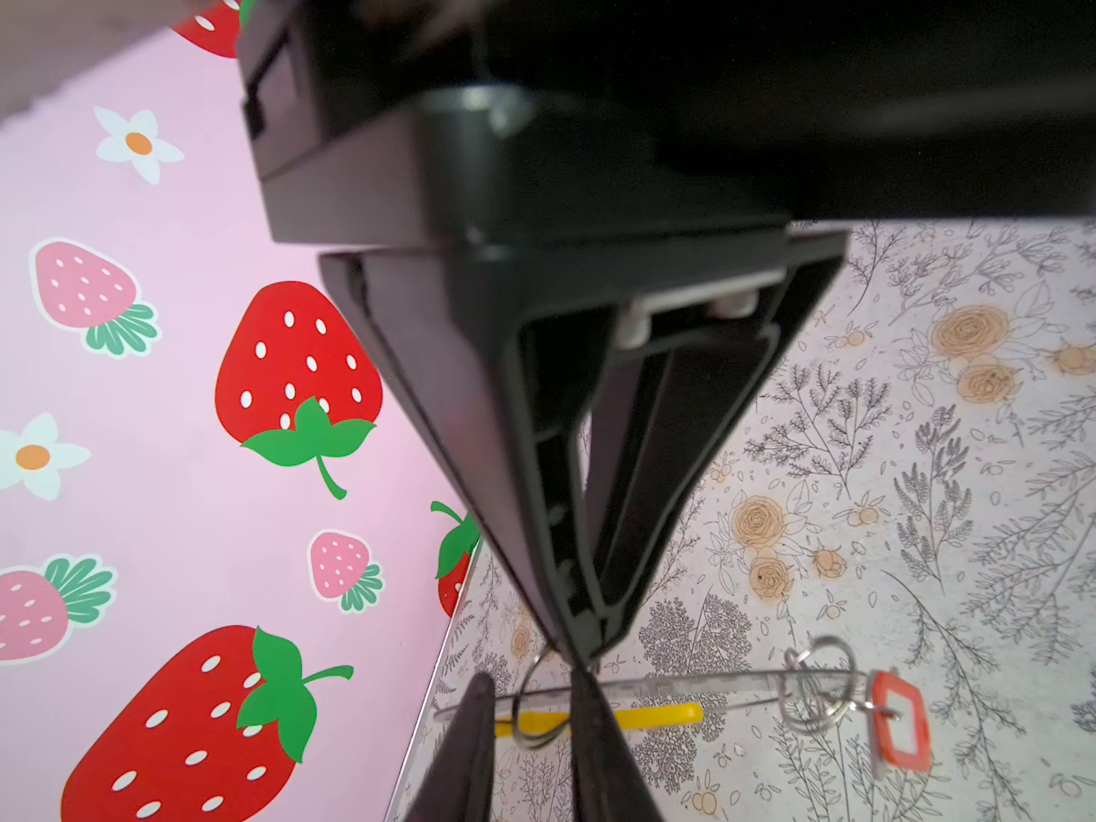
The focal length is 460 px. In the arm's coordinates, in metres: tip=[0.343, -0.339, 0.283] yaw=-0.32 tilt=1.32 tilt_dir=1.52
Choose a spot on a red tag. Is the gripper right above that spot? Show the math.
Red tag: at (899, 731)
Going straight down, the gripper lands at: (905, 799)
Offset right in the picture ≈ 0.010 m
Offset up in the picture ≈ 0.027 m
Picture right, in the arm's axes = (cos(yaw), sin(yaw)) = (cos(-0.32), sin(-0.32)) = (0.949, -0.315)
Picture up, in the arm's axes = (-sin(yaw), cos(yaw)) = (0.315, 0.949)
Move = offset right × picture right + offset up × picture up = 0.010 × (0.949, -0.315) + 0.027 × (0.315, 0.949) = (0.018, 0.022) m
New position = tip + move = (0.343, -0.339) + (0.018, 0.022) = (0.361, -0.317) m
Length of the move = √(0.018² + 0.022²) = 0.028 m
Lined up (within 0.02 m)? 0.028 ≥ 0.02, so no
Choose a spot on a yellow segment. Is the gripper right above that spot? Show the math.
Yellow segment: at (670, 714)
Going straight down, the gripper lands at: (905, 799)
Offset right in the picture ≈ -0.119 m
Offset up in the picture ≈ 0.053 m
Picture right, in the arm's axes = (cos(yaw), sin(yaw)) = (cos(-0.32), sin(-0.32)) = (0.949, -0.315)
Picture up, in the arm's axes = (-sin(yaw), cos(yaw)) = (0.315, 0.949)
Move = offset right × picture right + offset up × picture up = -0.119 × (0.949, -0.315) + 0.053 × (0.315, 0.949) = (-0.096, 0.088) m
New position = tip + move = (0.343, -0.339) + (-0.096, 0.088) = (0.247, -0.251) m
Length of the move = √((-0.096)² + 0.088²) = 0.130 m
Lined up (within 0.02 m)? 0.130 ≥ 0.02, so no
